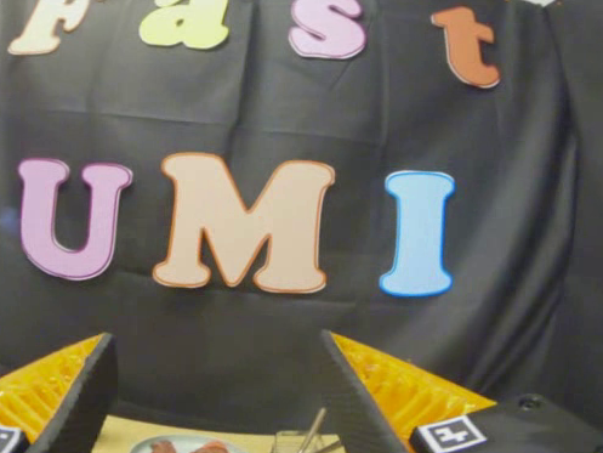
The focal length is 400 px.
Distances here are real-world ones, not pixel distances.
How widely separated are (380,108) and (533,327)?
70.1 centimetres

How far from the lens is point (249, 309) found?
782mm

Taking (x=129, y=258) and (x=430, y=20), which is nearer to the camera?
(x=129, y=258)

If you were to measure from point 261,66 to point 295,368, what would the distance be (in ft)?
2.45

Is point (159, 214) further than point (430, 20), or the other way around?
point (430, 20)

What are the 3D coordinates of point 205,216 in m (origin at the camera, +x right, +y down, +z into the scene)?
(-0.188, -0.021, 0.770)

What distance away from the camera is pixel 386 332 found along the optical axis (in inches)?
31.49

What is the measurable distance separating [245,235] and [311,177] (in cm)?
18.4

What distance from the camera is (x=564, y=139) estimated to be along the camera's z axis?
2.783ft

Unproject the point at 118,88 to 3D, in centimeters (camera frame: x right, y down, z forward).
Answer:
(-40.5, -35.6, 77.5)

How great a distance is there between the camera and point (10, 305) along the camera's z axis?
0.72 meters

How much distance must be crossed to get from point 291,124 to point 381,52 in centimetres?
30.7

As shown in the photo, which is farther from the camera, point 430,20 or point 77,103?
point 430,20

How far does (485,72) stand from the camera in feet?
2.86

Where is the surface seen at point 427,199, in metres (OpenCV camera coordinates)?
(0.271, -0.059, 0.821)

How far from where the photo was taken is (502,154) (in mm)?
852

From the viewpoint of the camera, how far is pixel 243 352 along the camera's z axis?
78.0 cm

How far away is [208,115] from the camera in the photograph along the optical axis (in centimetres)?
78.5

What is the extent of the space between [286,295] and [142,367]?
0.36 metres

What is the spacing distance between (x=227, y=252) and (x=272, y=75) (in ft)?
1.45

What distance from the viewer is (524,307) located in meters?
0.82
